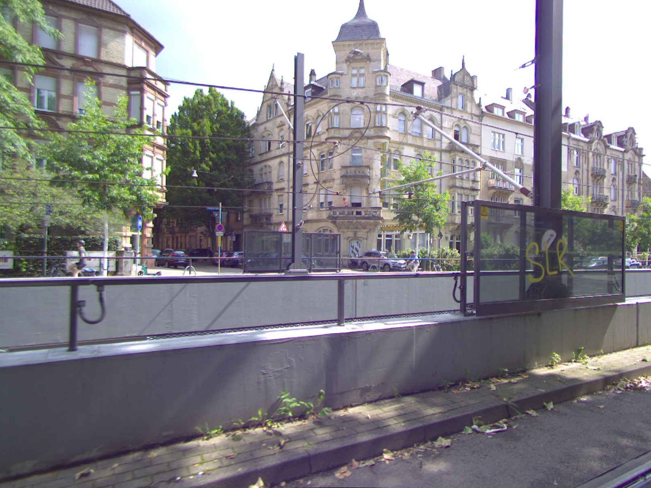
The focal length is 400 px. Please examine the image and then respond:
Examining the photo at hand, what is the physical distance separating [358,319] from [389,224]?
22616mm

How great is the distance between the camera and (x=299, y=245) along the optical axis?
39.6 feet

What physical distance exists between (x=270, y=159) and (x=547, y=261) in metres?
42.4

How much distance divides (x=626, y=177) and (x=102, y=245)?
68.0m

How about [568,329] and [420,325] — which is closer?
[568,329]

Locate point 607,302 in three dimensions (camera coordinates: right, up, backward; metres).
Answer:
(3.94, -0.79, -5.43)

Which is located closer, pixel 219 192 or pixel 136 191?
pixel 136 191

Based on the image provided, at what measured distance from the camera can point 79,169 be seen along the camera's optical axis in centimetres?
1683

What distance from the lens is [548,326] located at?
478 cm

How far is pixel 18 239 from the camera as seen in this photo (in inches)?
771

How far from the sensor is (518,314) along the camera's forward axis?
454cm

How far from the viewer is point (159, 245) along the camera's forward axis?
7309 centimetres

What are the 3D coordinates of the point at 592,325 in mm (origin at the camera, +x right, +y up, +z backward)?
(3582, -1056, -5215)

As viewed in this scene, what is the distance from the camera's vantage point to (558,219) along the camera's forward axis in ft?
106

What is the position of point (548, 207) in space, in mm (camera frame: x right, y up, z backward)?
(2683, 421, -4702)

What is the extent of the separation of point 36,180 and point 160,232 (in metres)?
54.4

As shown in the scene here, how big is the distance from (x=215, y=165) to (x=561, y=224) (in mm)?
34637

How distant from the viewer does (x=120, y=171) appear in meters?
17.4

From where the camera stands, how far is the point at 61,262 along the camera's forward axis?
20.3m

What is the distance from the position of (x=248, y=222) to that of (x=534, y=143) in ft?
142

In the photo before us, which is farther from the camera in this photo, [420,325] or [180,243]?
[180,243]

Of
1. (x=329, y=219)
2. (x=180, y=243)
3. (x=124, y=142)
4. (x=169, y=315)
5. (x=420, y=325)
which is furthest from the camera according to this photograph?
(x=180, y=243)

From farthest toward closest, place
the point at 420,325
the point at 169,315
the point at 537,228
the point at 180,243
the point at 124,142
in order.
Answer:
the point at 180,243 > the point at 124,142 > the point at 420,325 > the point at 169,315 > the point at 537,228
